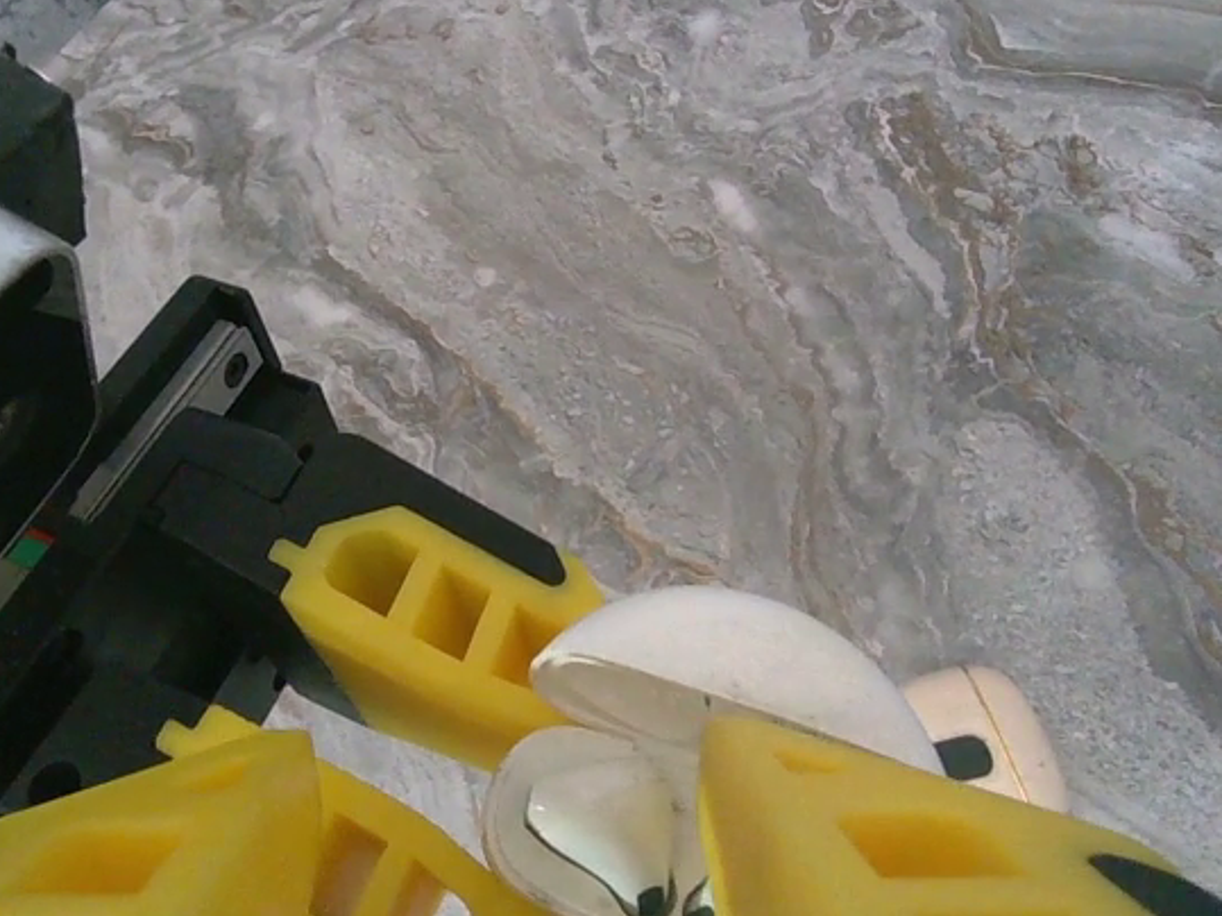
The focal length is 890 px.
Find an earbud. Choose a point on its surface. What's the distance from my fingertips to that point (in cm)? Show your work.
Where the fingertips would meet: at (510, 766), depth ≈ 9.4 cm
Earbud: at (604, 815), depth ≈ 9.8 cm
Ahead = object depth − fingertip depth = 9.8 − 9.4 = 0.4 cm
Right of the fingertips ≈ 1.1 cm
Down from the fingertips ≈ 0.7 cm
Straight-line distance = √(ahead² + right² + down²) = √(0.4² + 1.1² + 0.7²) = 1.4 cm
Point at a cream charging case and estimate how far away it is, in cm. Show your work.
Position in the image: (665, 658)
Opposite edges: (533, 898), (831, 631)
Size in the image = √((831 − 533)² + (898 − 631)²) = 400 px
Actual size ≈ 4.5 cm
Depth = focal length × actual size ÷ size in the image = 890 × 4.5 ÷ 400 = 10.0 cm
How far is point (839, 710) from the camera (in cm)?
9.4
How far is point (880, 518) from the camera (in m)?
0.322
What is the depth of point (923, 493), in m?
0.321
